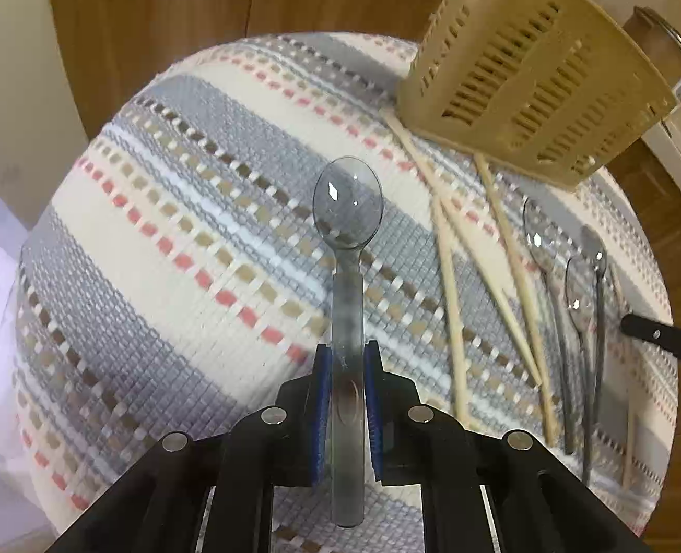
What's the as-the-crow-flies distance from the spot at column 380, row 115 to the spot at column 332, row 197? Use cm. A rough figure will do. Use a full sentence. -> The vector from the spot at column 380, row 115 to the spot at column 332, row 197 has a length of 9 cm.
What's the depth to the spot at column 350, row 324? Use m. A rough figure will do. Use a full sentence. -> From the viewpoint of this photo, the spot at column 350, row 324 is 0.14 m away.
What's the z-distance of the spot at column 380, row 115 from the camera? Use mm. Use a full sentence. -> In this image, the depth of the spot at column 380, row 115 is roughly 201 mm.
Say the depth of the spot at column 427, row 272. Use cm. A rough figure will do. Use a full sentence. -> The distance from the camera to the spot at column 427, row 272 is 16 cm.
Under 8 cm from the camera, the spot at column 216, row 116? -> No.
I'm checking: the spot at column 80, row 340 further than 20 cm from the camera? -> No.
